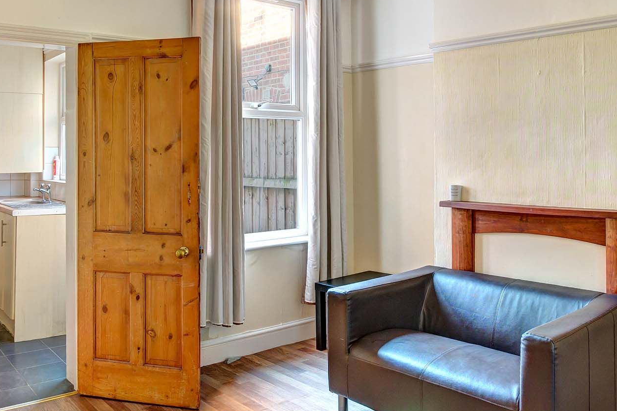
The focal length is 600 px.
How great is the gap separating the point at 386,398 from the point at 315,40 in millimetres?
2724

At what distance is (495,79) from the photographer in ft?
12.0

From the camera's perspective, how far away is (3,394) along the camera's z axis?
3.61m

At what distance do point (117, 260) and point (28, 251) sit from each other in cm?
161

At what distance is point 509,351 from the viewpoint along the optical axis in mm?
3045

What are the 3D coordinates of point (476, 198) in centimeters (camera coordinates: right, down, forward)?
(108, -4, 377)

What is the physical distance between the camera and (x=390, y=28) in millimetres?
4645

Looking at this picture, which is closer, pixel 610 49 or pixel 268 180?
pixel 610 49

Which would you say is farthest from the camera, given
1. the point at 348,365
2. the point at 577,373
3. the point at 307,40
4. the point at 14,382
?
the point at 307,40

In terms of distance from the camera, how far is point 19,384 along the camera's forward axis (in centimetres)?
377

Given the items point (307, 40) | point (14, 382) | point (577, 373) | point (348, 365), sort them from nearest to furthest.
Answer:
point (577, 373)
point (348, 365)
point (14, 382)
point (307, 40)

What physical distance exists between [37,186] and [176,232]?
3677mm

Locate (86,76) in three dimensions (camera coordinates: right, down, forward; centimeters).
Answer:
(-127, -74, 356)

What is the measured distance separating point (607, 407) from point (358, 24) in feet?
11.3

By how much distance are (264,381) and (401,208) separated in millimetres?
1695

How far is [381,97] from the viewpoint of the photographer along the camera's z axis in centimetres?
474

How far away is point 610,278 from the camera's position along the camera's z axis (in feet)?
10.1

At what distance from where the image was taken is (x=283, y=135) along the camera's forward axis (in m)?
4.72

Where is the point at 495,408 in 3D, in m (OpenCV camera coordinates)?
(0.79, 0.86, 2.44)

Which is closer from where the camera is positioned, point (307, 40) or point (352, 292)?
point (352, 292)

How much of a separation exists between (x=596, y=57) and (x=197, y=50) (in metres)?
2.19

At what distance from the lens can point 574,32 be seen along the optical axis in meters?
3.29

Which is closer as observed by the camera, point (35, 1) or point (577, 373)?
point (577, 373)
